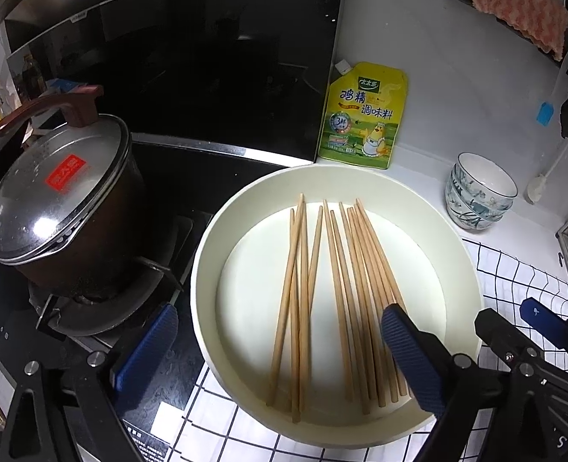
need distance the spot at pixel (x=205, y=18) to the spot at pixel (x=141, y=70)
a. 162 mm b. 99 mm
a. 162 mm
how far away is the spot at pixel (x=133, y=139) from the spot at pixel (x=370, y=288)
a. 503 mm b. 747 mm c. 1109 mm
a. 503 mm
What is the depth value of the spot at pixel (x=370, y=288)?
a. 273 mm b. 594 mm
a. 273 mm
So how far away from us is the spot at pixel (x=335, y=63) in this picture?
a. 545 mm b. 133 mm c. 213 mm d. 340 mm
d. 340 mm
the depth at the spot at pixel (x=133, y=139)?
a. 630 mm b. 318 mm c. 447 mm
c. 447 mm
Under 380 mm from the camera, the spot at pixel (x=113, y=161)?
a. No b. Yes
b. Yes
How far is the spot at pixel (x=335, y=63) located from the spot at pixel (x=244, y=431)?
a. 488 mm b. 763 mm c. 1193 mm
a. 488 mm
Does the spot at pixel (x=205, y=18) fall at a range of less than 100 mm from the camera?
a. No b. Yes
a. No
